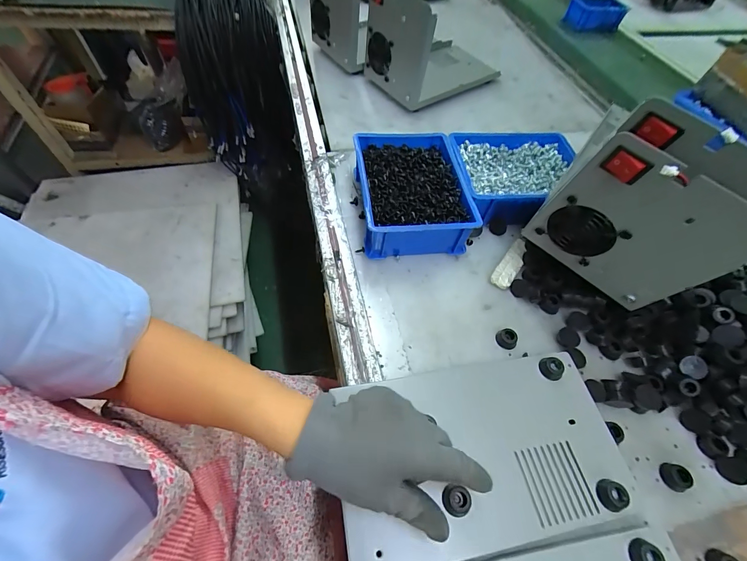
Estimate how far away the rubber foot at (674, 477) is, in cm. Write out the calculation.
Edges: (660, 477), (692, 477)
True size: about 3.2 cm
Apparent size = 692 - 660 = 32 px
Focal length: about 330 px
Distance from the camera = focal length * true size / apparent size = 330 * 3.2 / 32 = 33.0 cm
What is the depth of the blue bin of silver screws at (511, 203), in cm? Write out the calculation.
Edges: (455, 154), (574, 154)
True size: about 18.7 cm
Apparent size = 574 - 455 = 119 px
Distance from the camera = focal length * true size / apparent size = 330 * 18.7 / 119 = 51.9 cm
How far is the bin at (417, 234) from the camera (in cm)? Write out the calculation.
Edges: (360, 197), (472, 198)
True size: about 16.4 cm
Apparent size = sqrt((472 - 360)^2 + (198 - 197)^2) = 112 px
Distance from the camera = focal length * true size / apparent size = 330 * 16.4 / 112 = 48.3 cm
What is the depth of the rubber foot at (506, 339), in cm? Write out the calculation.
Edges: (495, 339), (518, 339)
True size: about 2.7 cm
Apparent size = 518 - 495 = 23 px
Distance from the camera = focal length * true size / apparent size = 330 * 2.7 / 23 = 38.7 cm
